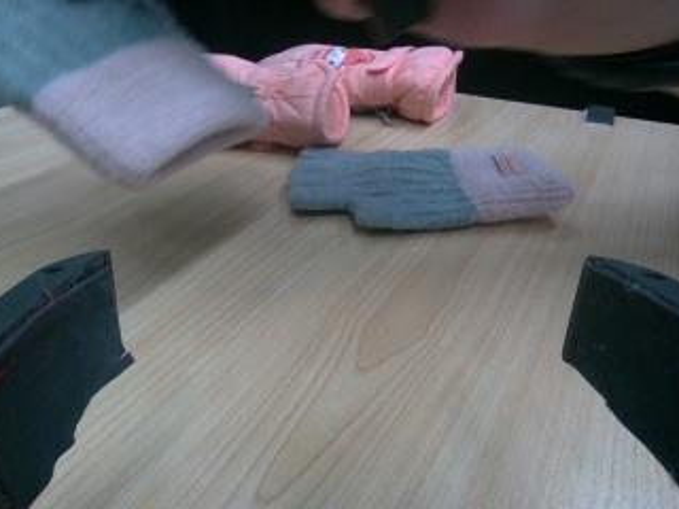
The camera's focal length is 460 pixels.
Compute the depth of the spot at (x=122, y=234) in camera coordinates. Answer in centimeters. The depth is 24.3 centimeters.
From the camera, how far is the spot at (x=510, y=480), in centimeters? The depth is 13.7 centimeters.
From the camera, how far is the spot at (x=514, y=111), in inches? About 16.9 inches from the camera.
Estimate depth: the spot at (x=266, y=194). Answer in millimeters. Around 284 millimeters.
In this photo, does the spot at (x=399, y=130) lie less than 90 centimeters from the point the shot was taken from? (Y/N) Y
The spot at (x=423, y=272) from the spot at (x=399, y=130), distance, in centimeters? Approximately 19.5 centimeters.
